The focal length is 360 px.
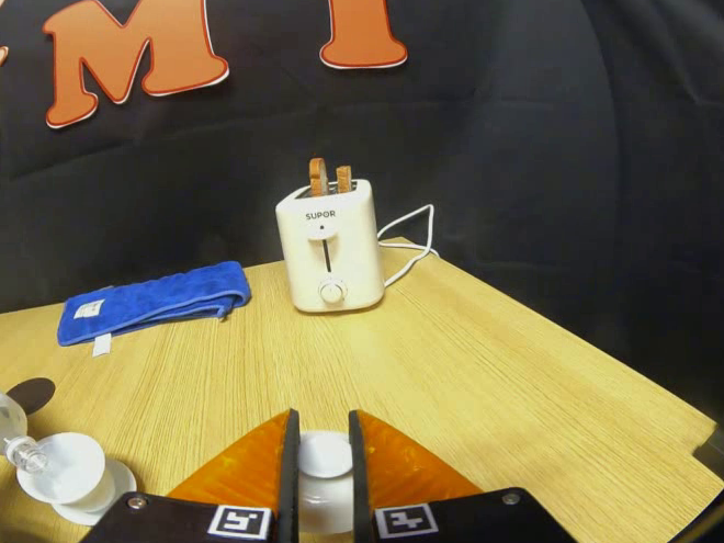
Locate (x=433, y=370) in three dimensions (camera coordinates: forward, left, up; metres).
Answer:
(0.324, -0.072, -0.108)

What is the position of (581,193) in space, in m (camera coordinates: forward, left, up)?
(0.592, -0.451, 0.170)

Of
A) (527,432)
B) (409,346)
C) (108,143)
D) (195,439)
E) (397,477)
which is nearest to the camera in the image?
(397,477)

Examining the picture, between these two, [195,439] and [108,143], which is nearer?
[195,439]

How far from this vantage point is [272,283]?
60.1cm

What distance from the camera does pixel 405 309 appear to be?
45.9 cm

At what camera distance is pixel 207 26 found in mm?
416

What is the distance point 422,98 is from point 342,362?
0.562 meters

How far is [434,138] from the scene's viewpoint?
64.6cm

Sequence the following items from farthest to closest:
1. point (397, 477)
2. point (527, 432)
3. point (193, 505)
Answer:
point (527, 432) → point (397, 477) → point (193, 505)

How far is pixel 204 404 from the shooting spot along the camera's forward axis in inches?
11.59

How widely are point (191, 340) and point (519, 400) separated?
1.322ft

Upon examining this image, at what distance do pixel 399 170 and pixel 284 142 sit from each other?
0.758ft

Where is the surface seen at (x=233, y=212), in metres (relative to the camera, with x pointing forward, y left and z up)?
(0.600, 0.233, 0.123)

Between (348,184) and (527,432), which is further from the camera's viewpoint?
(348,184)

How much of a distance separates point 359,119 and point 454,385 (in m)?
0.528

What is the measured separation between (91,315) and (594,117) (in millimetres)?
1014

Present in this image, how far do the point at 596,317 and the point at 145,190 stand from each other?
0.975 metres

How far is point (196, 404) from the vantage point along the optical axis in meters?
0.293

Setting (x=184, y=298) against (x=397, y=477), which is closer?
(x=397, y=477)

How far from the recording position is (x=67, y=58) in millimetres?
341

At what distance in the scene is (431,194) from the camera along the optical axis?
0.702 m

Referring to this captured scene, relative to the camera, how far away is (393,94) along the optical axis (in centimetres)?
58.1
